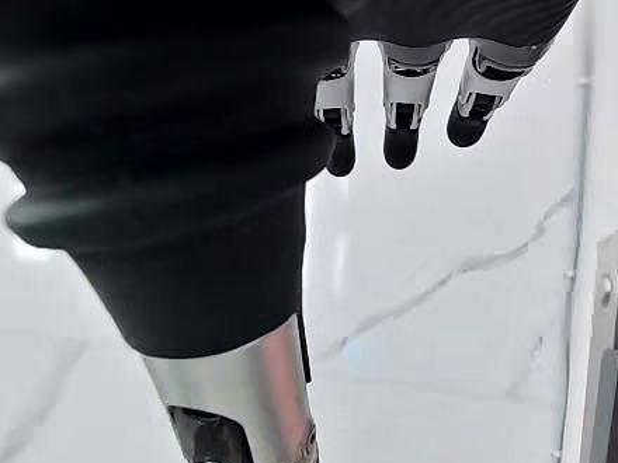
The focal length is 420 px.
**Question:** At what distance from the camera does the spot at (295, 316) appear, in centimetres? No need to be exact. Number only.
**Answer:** 7

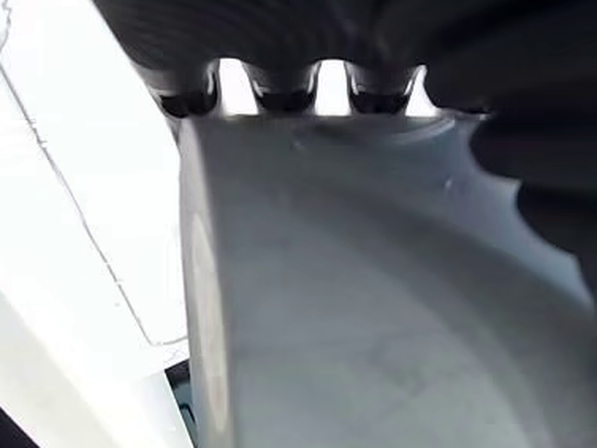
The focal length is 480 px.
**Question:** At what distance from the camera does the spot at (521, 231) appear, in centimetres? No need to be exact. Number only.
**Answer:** 8

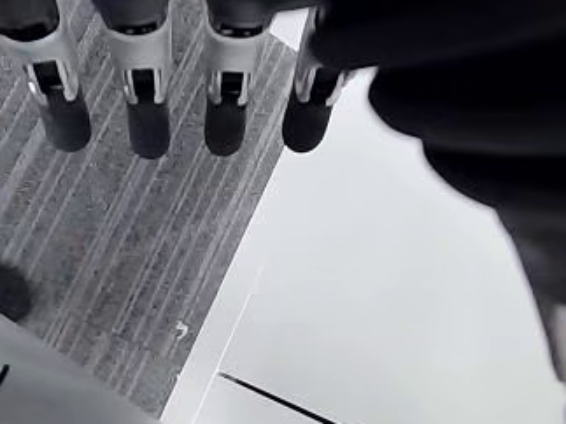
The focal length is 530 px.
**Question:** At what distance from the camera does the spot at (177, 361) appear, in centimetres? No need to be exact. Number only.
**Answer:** 60

